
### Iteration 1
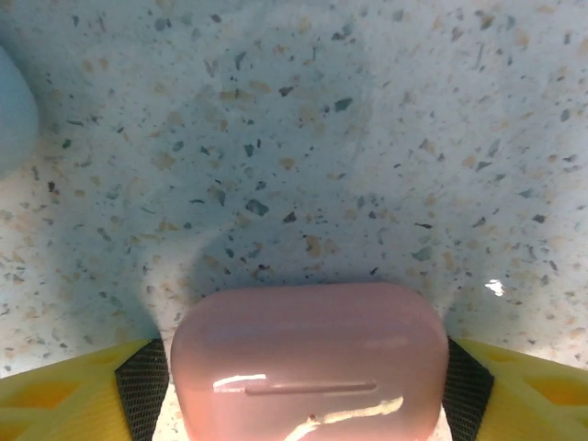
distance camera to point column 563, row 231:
3.3 in.

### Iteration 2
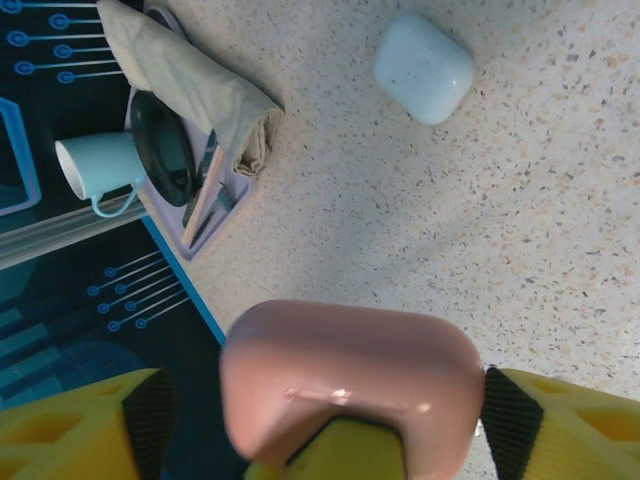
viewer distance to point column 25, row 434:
2.7 in.

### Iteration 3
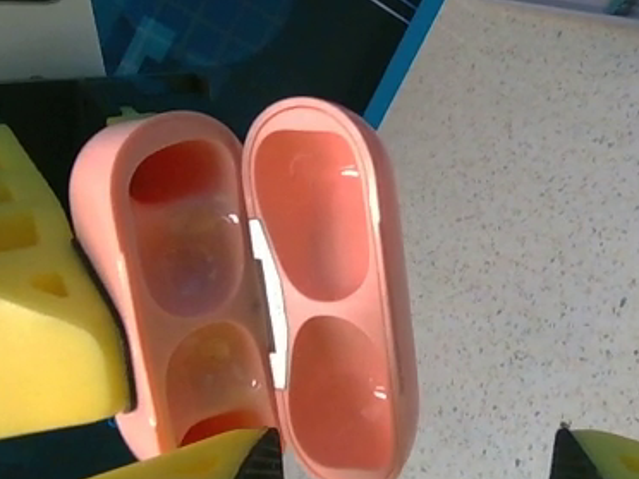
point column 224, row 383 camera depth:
4.2 in.
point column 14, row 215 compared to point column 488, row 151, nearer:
Point column 14, row 215.
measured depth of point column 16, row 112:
6.1 in.

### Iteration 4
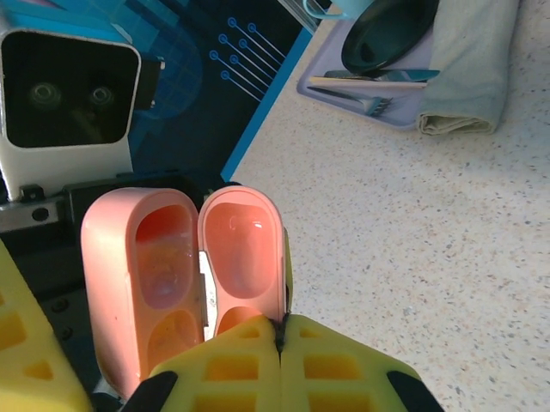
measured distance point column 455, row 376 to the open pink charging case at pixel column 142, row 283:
10.8 in.
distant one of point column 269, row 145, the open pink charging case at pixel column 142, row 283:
Point column 269, row 145.

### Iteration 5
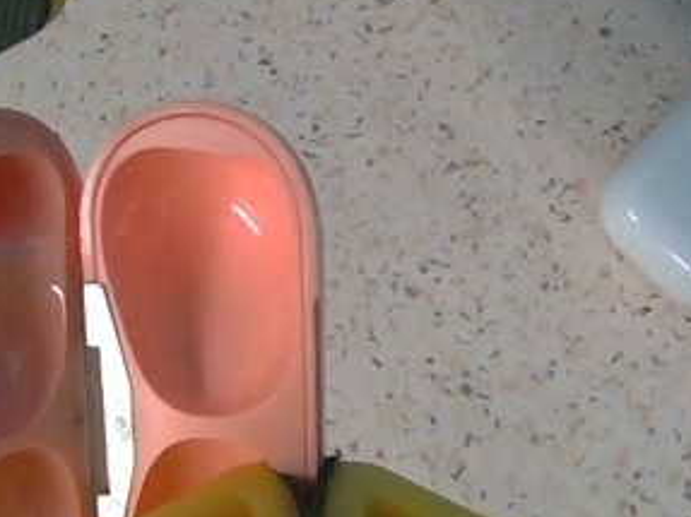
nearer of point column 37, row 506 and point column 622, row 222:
Point column 37, row 506.
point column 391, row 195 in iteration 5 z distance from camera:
10.3 in.

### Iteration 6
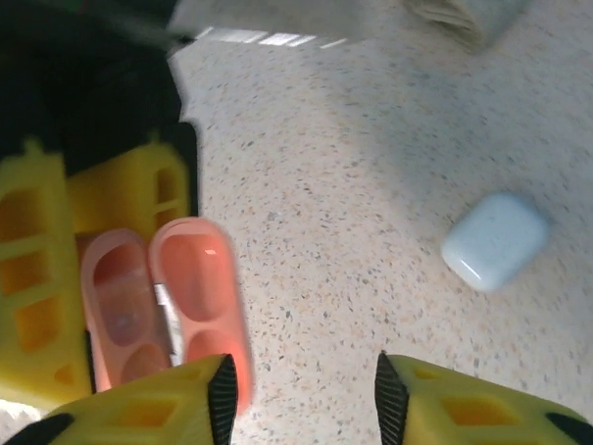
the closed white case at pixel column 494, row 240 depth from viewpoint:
8.9 in.
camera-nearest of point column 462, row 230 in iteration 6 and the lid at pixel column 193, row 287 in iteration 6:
The lid at pixel column 193, row 287 in iteration 6.
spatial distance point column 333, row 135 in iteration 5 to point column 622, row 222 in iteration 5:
3.2 in.
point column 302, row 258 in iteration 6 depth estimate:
10.8 in.
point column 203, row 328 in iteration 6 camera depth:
4.1 in.
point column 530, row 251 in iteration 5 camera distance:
10.0 in.
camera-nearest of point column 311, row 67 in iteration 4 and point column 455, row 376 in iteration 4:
Point column 455, row 376 in iteration 4.
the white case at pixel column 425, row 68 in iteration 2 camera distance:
8.3 in.
